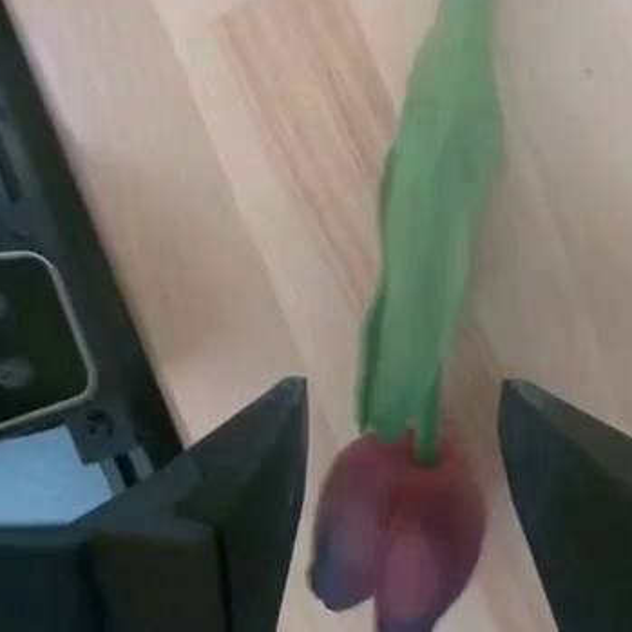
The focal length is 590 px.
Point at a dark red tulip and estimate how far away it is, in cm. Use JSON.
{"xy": [402, 507], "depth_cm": 11.1}
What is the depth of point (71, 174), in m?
0.164
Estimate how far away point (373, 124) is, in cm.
13.0
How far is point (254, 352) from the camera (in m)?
0.150
